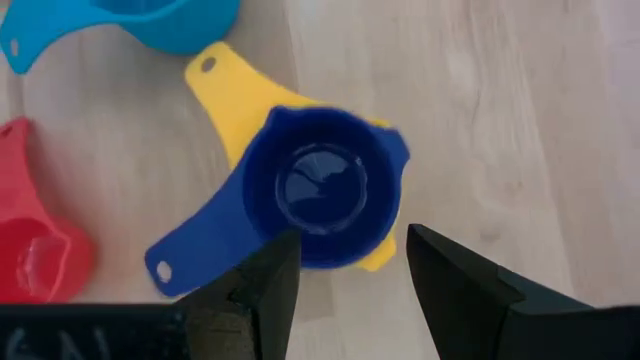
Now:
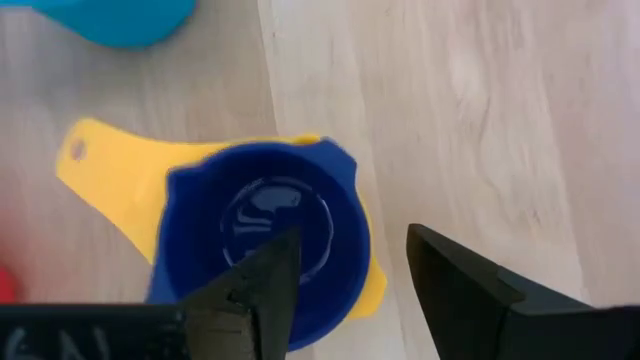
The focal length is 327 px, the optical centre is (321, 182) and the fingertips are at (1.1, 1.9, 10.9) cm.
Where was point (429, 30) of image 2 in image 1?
[429, 32]
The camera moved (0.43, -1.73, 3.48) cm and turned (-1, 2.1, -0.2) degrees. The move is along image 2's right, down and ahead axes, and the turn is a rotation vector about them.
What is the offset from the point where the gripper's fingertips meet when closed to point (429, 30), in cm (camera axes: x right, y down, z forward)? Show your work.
Same point in image 1: (429, 32)
Lens distortion: small
Without the rotation = (429, 32) rotated by (1, -2.1, 0.2) degrees = (417, 27)
Disparity in x = 417 - 429 = -12 px
Pixels from centre = 417 - 321 = 96 px
Depth = (focal length * move right - pixels from centre * move ahead) / disparity = (327 * 0.43 - 96 * 3.48) / (-12) = (140.61 - 334.08) / (-12) = -193.47 / (-12) = 16.1 cm
Right of the camera = (x - centre x) * depth / focal length = (429 - 321) * 16.1 / 327 = 5.3 cm
Down from the camera = (y - centre y) * depth / focal length = (30 - 182) * 16.1 / 327 = -7.5 cm
From the fingertips = (right, down, depth) - fingertips = (5.3, -7.5, 16.1) - (1.1, 1.9, 10.9) = (4.2, -9.4, 5.2) cm
Between the fingers? no
